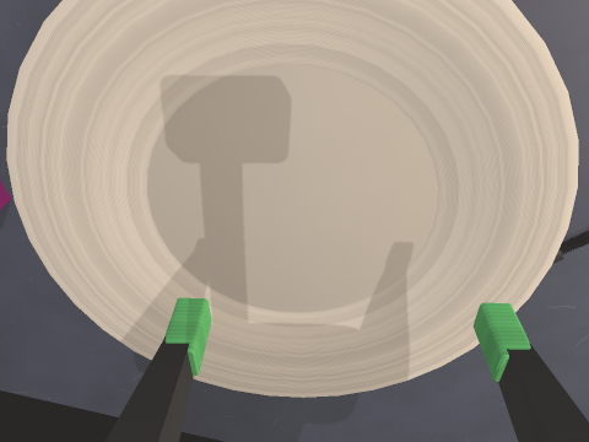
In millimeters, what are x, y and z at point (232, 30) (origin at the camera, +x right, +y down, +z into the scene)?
(-21, -64, 153)

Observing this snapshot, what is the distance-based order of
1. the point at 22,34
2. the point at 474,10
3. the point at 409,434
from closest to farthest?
the point at 474,10, the point at 22,34, the point at 409,434

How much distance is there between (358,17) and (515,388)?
0.383ft

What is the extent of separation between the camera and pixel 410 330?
8.89 inches

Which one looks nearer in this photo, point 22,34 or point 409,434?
point 22,34

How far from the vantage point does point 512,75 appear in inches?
5.83

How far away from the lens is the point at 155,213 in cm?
20.4

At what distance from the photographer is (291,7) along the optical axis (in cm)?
14.6

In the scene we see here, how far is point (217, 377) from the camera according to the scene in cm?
24.3

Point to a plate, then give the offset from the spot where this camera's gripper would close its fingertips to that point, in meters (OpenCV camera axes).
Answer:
(295, 177), offset (-0.013, -0.044, 0.063)

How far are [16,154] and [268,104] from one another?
9.5cm

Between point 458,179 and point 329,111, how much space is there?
60 mm

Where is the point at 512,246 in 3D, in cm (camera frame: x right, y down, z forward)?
(9.2, 1.1, 19.0)

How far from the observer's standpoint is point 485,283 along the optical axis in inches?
7.98

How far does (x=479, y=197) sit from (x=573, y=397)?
0.562ft

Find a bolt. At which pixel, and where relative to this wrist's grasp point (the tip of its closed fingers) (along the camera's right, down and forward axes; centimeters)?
(582, 240), offset (11.4, -1.7, 7.1)

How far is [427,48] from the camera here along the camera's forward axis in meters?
0.150

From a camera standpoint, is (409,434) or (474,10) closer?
(474,10)

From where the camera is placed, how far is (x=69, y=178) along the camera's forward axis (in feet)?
0.603
